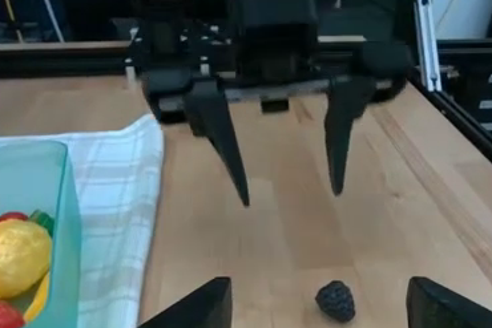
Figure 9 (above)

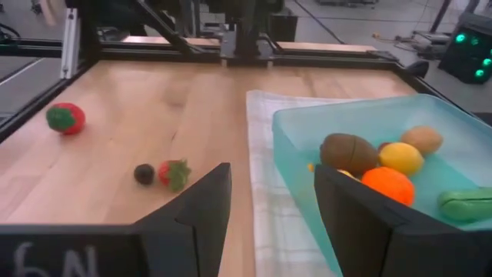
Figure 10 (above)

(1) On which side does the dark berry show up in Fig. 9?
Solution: right
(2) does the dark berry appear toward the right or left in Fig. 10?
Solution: left
